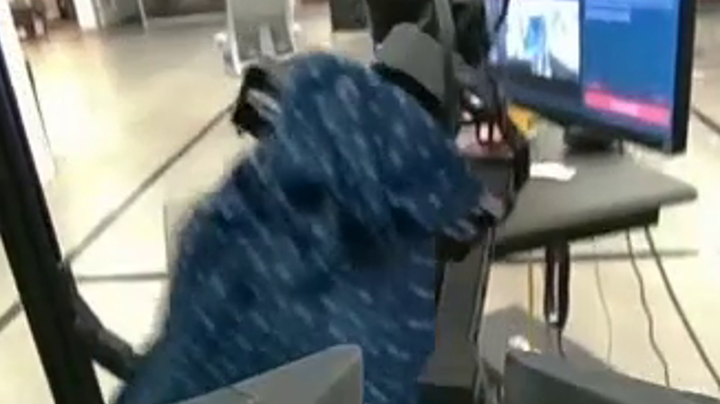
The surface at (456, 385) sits 64.3 centimetres from the camera.
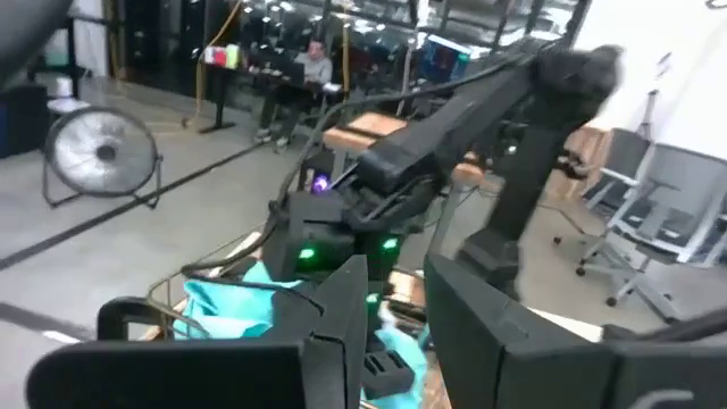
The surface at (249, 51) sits 416.2 centimetres from the camera.
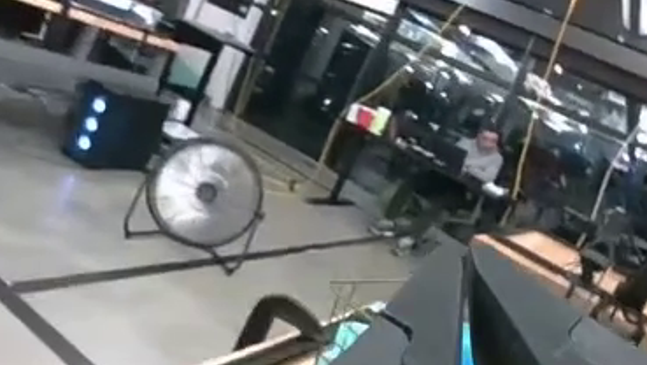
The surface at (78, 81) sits 367.3 centimetres from the camera.
